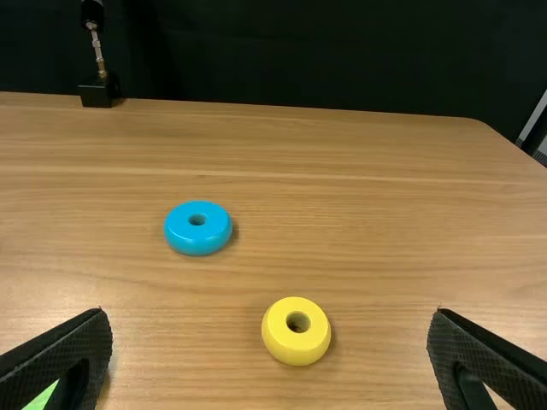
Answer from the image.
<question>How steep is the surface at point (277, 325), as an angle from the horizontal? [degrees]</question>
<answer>1°.</answer>
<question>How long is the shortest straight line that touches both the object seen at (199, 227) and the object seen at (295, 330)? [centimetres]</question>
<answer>8.1 cm.</answer>
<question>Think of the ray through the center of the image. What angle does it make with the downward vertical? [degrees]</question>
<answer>52°.</answer>
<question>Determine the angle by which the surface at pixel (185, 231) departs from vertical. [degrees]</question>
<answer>86°.</answer>
